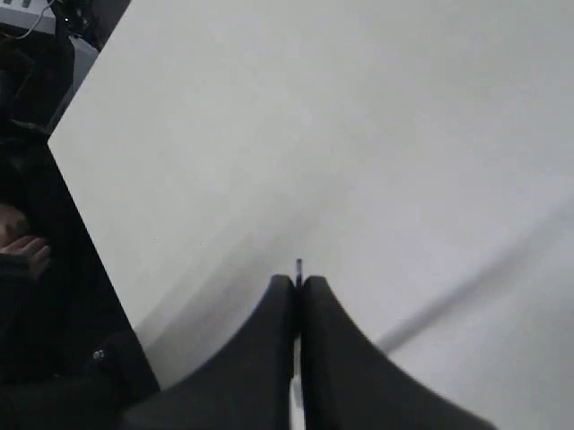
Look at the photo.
farther object (the surface at 421,70 | the surface at 79,60) = the surface at 79,60
the surface at 164,48 depth (from camera) = 45.2 centimeters
depth of the surface at 330,331 = 8.6 centimeters
distance from camera to the surface at 454,162 = 27.2 centimeters
depth order the surface at 379,354 vs the surface at 108,210 - farther = the surface at 108,210
